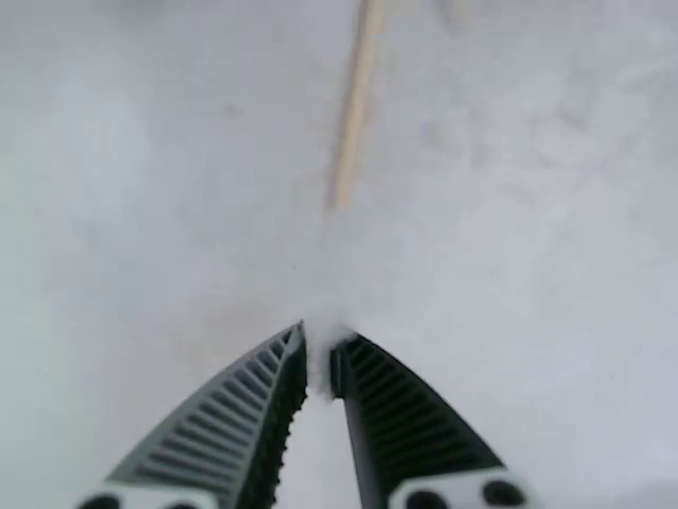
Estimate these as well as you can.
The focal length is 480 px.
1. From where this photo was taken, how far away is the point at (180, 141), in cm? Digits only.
16.1
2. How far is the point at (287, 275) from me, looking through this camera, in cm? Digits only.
17.5
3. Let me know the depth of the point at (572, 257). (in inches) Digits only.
6.4
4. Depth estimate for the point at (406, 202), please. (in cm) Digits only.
16.1
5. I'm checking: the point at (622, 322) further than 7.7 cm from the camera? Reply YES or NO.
YES
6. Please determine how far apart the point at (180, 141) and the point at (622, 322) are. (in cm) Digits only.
16.5
